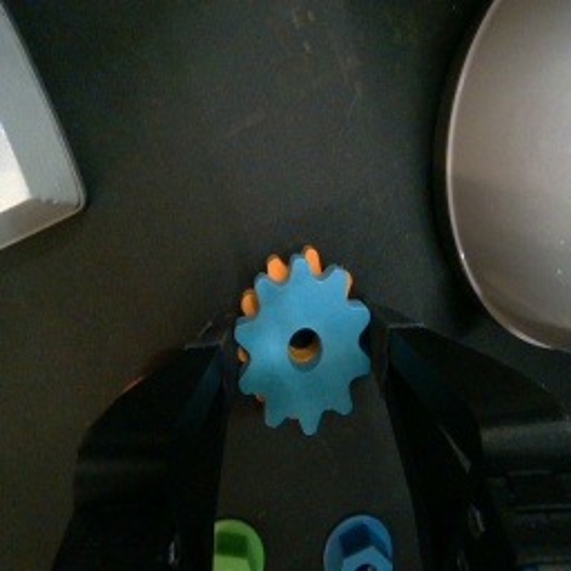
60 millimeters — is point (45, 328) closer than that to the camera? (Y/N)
N
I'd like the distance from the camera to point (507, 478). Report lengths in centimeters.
It's about 7.1 centimeters away.
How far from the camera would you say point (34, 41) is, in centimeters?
13.0 centimeters or so.
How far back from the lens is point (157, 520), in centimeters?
The camera is 6.9 centimeters from point (157, 520).
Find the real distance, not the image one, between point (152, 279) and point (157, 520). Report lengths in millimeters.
About 89 millimeters, straight-line.
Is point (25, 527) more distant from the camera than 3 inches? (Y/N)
Y
